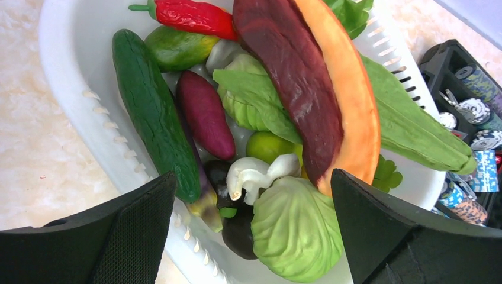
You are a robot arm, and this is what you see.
(1) Moving the center of a region of interest from the green cabbage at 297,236 over to the red toy pepper at 194,17, is the horizontal move to the left or right?
A. right
B. left
Solution: B.
(2) Would cropping away the left half of this picture keep the part of the white plastic basket at 80,23 in view?
A. yes
B. no
Solution: B.
(3) If the green cabbage were exchanged with the red toy pepper at 194,17, would the green cabbage have to travel rightward in the camera's view?
A. no
B. yes
Solution: A.
(4) Cropping slivers off the image's lower edge, which object is lost sooner, the red toy pepper at 194,17 or the green cabbage?
A. the red toy pepper
B. the green cabbage
Solution: B.
(5) If you stood where the camera is, facing the same way, which way, right or left, would you turn your head to look straight at the white plastic basket at 80,23?
A. right
B. left
Solution: B.
